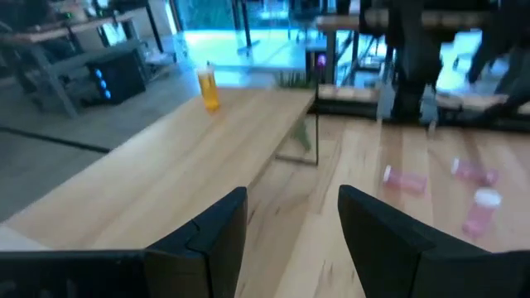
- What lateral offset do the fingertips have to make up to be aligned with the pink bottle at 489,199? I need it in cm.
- 26.1 cm to the right
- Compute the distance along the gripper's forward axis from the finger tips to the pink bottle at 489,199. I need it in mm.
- 191 mm
